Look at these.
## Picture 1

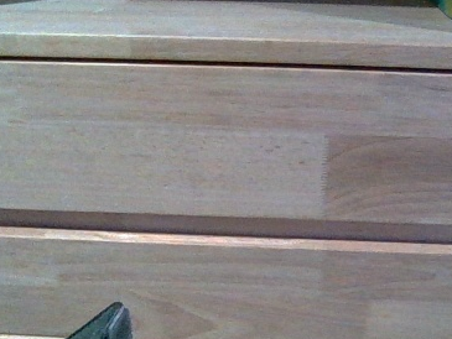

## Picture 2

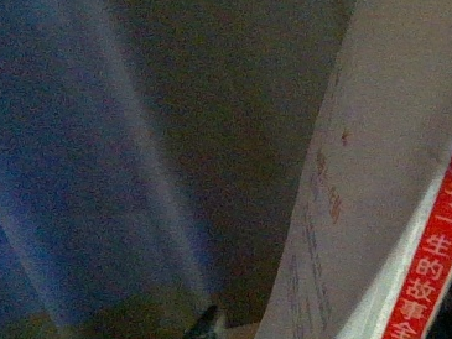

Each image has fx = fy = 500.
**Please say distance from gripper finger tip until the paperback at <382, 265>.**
Approximately 0.03 m.

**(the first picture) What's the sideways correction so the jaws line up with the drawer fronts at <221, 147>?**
0.06 m left or so.

